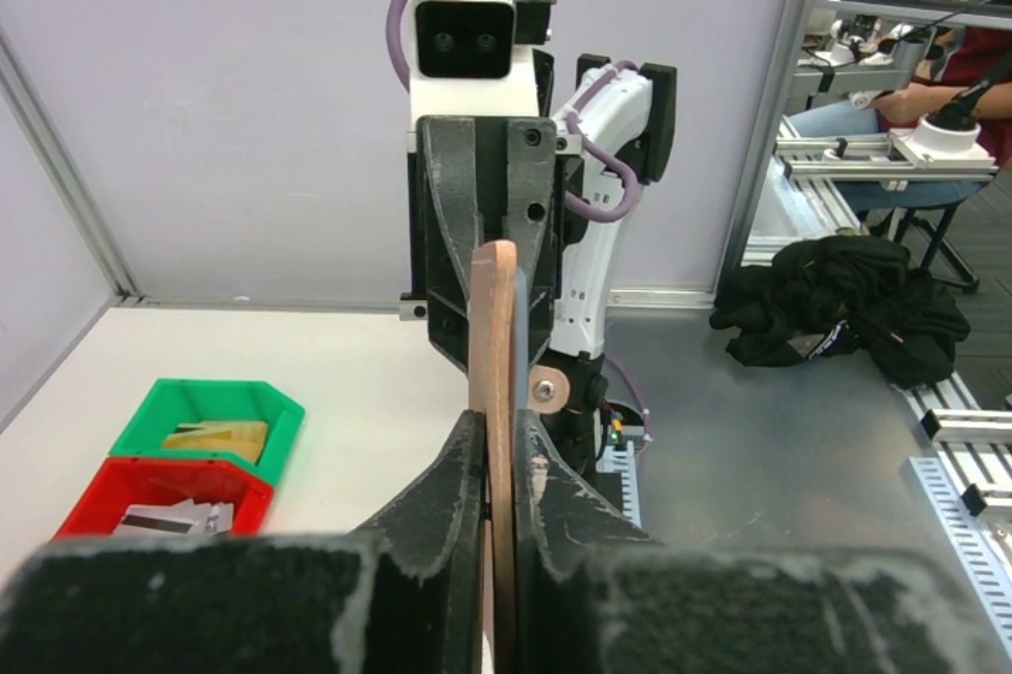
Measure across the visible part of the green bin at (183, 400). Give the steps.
Actual size ≈ 18.7 cm
Opposite edges: (138, 409), (295, 439)
Apparent size = √((295 − 138)² + (439 − 409)²) = 160 px
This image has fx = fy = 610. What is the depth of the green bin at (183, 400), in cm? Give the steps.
Distance = focal length × actual size ÷ apparent size = 610 × 18.7 ÷ 160 = 71.3 cm
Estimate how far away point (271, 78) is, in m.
0.818
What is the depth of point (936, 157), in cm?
124.4
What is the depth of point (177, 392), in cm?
76.4
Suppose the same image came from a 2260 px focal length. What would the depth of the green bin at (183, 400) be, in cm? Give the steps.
Distance = focal length × actual size ÷ apparent size = 2260 × 18.7 ÷ 160 = 264.1 cm
